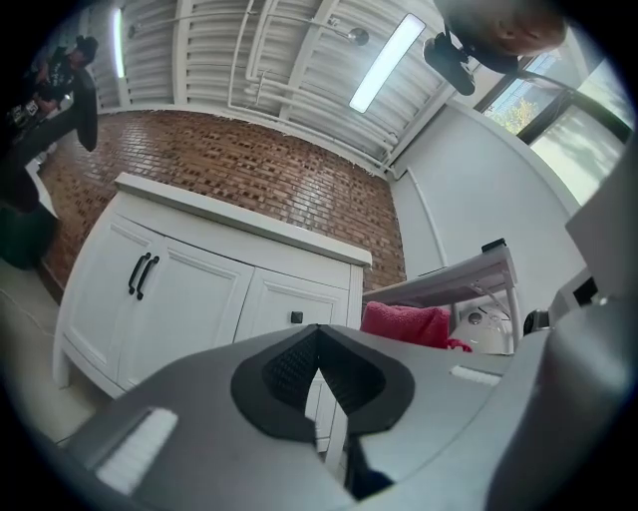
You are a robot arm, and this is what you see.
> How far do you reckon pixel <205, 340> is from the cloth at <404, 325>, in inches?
15.9
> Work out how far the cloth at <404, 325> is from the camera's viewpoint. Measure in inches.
4.1
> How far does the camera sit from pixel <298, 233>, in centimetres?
44.4
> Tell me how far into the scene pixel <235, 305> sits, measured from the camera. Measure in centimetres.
33.3
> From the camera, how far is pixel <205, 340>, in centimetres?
27.3
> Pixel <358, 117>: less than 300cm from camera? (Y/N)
Y
